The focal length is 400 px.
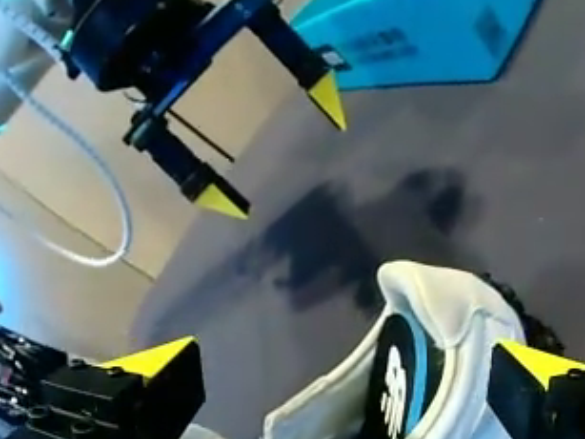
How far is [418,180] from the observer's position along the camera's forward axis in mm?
381

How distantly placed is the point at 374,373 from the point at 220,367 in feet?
1.030

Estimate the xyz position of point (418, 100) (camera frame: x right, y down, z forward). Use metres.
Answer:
(0.152, -0.147, 0.460)

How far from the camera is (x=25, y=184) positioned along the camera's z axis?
159.0cm

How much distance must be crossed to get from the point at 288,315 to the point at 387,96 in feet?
1.047

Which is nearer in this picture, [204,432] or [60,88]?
[204,432]

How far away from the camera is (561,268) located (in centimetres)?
21.9

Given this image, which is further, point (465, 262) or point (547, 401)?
point (465, 262)

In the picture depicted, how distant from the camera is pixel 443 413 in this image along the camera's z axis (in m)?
0.149

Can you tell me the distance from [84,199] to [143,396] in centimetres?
184.0

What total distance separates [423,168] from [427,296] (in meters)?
0.251

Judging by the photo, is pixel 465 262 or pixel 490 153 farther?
pixel 490 153

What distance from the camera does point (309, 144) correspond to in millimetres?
629

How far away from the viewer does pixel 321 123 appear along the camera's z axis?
638mm

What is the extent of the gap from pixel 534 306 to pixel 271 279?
0.323 meters

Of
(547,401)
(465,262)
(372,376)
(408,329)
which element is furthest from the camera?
(465,262)

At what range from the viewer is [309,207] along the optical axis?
518mm

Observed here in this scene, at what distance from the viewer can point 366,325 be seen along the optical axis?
33.1 cm

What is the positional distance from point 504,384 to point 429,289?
67 millimetres

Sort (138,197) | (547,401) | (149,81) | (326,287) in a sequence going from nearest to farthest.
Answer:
(547,401), (149,81), (326,287), (138,197)

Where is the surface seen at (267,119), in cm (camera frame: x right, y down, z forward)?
(-5.8, -22.0, 87.0)

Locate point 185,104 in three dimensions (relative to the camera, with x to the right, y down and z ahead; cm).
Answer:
(-44.1, -45.8, 154.2)

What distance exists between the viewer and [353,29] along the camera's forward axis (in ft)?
1.506
